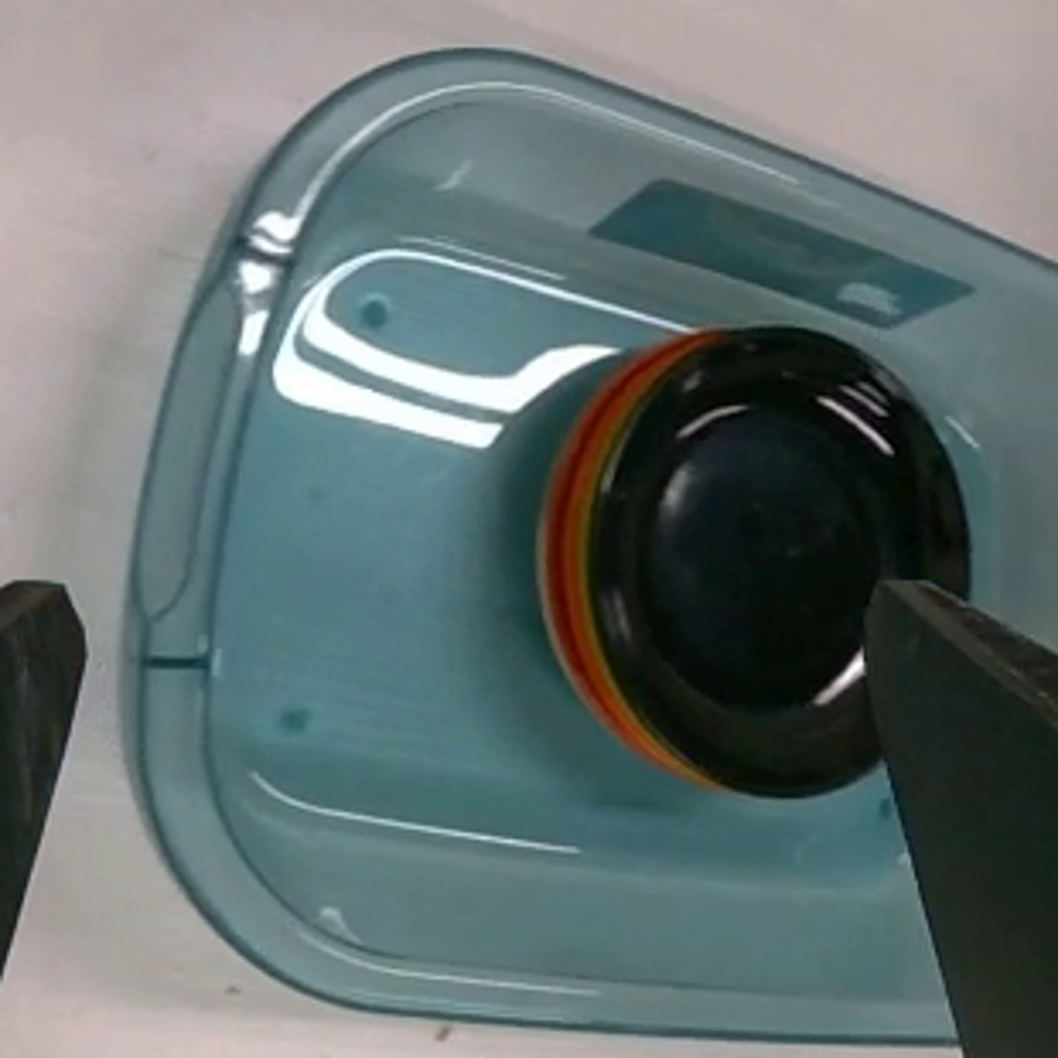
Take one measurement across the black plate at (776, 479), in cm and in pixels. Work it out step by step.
True span ≈ 14.4 cm
Edges: (672, 747), (875, 364)
Span in pixels = √((875 - 672)² + (747 - 364)²) = 433 px
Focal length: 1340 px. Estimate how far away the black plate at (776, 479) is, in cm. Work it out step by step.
Distance = focal length × true span / span in pixels = 1340 × 14.4 / 433 = 44.6 cm
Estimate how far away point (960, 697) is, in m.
0.12
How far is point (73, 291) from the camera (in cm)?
37.9
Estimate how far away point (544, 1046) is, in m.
0.43
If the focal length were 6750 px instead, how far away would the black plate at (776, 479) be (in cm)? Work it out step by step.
Distance = focal length × true span / span in pixels = 6750 × 14.4 / 433 = 224.5 cm
